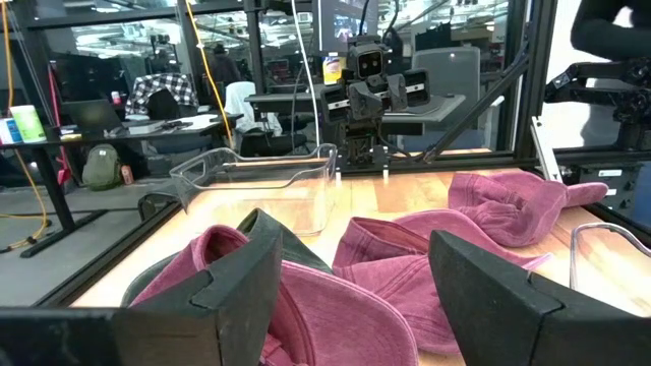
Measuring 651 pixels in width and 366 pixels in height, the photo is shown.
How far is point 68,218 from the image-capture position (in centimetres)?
301.3

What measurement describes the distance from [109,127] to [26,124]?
48.6 centimetres

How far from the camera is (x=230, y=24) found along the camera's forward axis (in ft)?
11.398

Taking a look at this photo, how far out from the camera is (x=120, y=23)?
3672 mm

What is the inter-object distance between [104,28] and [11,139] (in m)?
2.081

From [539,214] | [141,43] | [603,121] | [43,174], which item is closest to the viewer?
[539,214]

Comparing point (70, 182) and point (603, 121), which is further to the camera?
point (70, 182)

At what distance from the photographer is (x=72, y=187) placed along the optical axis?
435.8 cm

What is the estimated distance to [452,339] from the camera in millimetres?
302

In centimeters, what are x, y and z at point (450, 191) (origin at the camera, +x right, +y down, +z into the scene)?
(21.1, 0.9, 57.4)

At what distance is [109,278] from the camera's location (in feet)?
1.494

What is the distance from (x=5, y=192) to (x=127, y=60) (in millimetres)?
2388

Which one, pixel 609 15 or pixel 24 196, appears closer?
pixel 609 15

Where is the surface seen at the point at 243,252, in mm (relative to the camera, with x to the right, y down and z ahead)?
(-22, 17, 83)

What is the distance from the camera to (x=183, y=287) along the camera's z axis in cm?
6.5

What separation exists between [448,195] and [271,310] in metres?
0.597

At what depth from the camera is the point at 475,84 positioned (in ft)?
7.683
